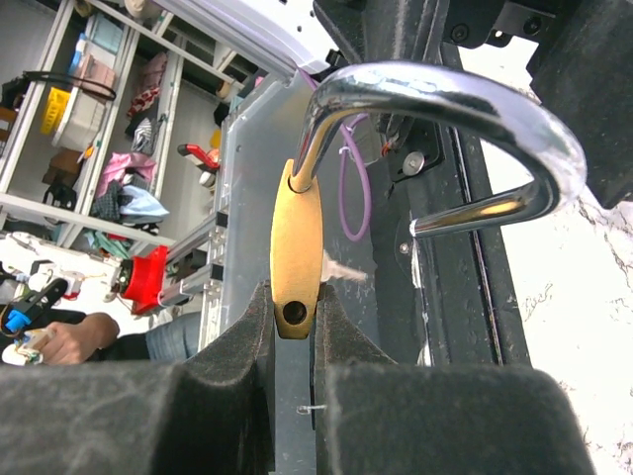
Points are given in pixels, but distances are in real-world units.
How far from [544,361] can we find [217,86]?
2973 mm

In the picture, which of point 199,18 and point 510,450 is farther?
point 199,18

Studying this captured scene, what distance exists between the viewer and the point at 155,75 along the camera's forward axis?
2.646 meters

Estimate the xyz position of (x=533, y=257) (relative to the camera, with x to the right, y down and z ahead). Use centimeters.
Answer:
(18.4, 1.5, 33.1)

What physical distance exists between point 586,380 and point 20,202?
2066mm

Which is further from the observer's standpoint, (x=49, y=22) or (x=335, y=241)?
(x=49, y=22)

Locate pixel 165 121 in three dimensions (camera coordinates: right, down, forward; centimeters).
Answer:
(-90.1, -69.7, 225.8)

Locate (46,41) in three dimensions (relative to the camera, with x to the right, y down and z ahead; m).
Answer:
(-1.461, -1.067, 2.054)

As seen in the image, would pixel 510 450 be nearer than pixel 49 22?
Yes

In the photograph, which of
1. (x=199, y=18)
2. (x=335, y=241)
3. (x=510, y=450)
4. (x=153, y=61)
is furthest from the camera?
(x=153, y=61)

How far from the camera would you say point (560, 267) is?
0.313 meters

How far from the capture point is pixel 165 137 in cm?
219.7

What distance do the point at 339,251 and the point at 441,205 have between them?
156mm

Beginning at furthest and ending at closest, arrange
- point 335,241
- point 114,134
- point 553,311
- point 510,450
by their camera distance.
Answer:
point 114,134 > point 335,241 > point 553,311 > point 510,450

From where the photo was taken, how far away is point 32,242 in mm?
861

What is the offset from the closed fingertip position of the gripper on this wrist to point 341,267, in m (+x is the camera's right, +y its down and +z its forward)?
(0.035, 0.016, 0.360)

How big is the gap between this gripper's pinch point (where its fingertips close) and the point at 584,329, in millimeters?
253

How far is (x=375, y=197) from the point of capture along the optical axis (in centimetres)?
49.3

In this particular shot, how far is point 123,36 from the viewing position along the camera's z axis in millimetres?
2285

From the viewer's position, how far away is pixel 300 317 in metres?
0.124

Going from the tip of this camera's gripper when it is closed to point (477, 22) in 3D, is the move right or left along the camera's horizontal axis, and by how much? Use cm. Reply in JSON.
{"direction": "right", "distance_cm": 5.9}

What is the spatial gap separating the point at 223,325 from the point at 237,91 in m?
2.458

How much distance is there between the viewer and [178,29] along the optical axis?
2.448 m

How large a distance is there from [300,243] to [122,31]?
2768mm

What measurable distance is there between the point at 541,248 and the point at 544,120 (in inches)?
12.86

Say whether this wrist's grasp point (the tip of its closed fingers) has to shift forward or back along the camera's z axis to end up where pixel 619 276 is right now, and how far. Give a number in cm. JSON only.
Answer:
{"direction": "forward", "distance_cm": 13.2}

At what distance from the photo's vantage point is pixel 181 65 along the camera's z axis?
8.255 feet
